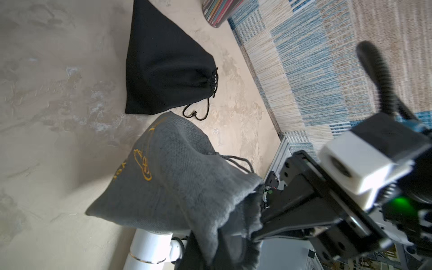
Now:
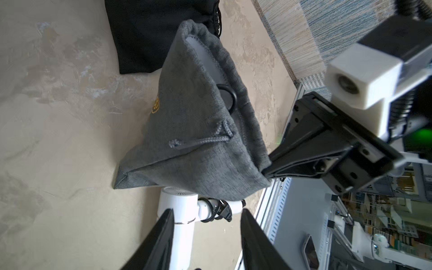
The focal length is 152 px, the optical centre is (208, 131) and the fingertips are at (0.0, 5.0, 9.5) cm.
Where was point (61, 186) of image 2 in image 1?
[46, 209]
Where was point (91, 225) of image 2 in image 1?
[63, 252]
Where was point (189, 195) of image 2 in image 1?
[164, 234]
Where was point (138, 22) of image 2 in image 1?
[150, 80]
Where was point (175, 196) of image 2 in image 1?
[150, 234]
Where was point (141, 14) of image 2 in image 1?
[153, 74]
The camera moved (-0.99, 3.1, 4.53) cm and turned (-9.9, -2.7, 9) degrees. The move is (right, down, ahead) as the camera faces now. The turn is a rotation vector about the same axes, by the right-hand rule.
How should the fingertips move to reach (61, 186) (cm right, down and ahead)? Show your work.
Match in image 1: (46, 209)
Lens distortion: small, but non-square pixels can throw off triangulation
Depth ≈ 20.8 cm
Right of the camera ≈ -20.2 cm
Down from the camera ≈ 7.2 cm
From the fingertips = (right, down, depth) - fingertips = (-20.2, 7.2, 20.8) - (0.0, 5.0, 9.5) = (-20.2, 2.2, 11.3) cm
Would the fingertips close on that exact spot? no
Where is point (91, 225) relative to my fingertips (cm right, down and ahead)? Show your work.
Match in image 1: (63, 252)
Lens distortion: small, but non-square pixels can throw off triangulation
Depth ≈ 22.2 cm
Right of the camera ≈ -17.2 cm
Down from the camera ≈ 13.0 cm
From the fingertips = (right, down, depth) - fingertips = (-17.2, 13.0, 22.2) - (0.0, 5.0, 9.5) = (-17.2, 8.0, 12.7) cm
Would the fingertips close on that exact spot? no
